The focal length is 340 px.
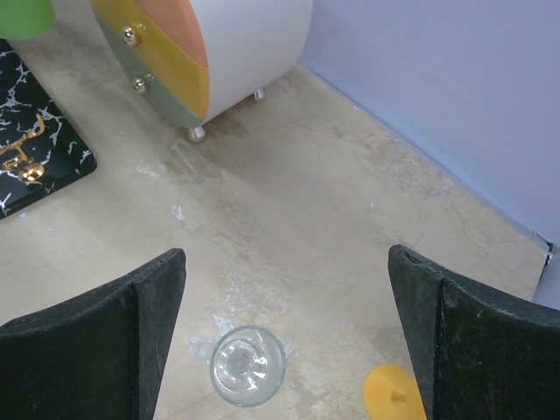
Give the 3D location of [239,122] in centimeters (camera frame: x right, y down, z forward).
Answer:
(-7.2, -14.3, 53.5)

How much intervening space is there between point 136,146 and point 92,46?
19.5 centimetres

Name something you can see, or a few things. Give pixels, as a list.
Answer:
- clear glass (248,365)

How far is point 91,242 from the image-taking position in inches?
16.56

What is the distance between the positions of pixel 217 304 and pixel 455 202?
41.5cm

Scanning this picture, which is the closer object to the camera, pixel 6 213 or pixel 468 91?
pixel 6 213

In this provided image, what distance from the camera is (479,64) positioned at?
18.21 inches

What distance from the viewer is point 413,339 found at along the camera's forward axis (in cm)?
11.9

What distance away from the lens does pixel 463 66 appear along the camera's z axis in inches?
18.81

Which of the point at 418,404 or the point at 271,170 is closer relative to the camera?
the point at 418,404

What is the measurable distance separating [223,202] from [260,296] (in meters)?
0.14

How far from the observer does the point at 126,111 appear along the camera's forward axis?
19.67 inches

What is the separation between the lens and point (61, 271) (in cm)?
40.1

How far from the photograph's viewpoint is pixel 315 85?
0.60 meters

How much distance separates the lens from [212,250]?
450mm

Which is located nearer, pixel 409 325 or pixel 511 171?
pixel 409 325

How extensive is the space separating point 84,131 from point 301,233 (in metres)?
0.34

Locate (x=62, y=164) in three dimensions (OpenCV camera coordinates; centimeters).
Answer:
(-28.3, -6.4, 43.1)
